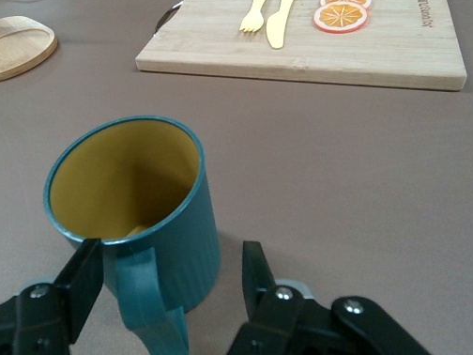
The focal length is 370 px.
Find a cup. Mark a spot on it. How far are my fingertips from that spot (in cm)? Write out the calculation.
Where the fingertips would meet: pixel (172, 271), depth ≈ 16.4 cm
Cup: pixel (129, 186), depth ≈ 24.1 cm
Ahead = object depth − fingertip depth = 24.1 − 16.4 = 7.7 cm
Right of the fingertips ≈ -3.4 cm
Down from the fingertips ≈ -2.7 cm
Straight-line distance = √(ahead² + right² + down²) = √(7.7² + (-3.4)² + (-2.7)²) = 8.8 cm
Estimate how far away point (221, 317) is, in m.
0.214
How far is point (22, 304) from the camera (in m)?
0.108
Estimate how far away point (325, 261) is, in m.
0.227
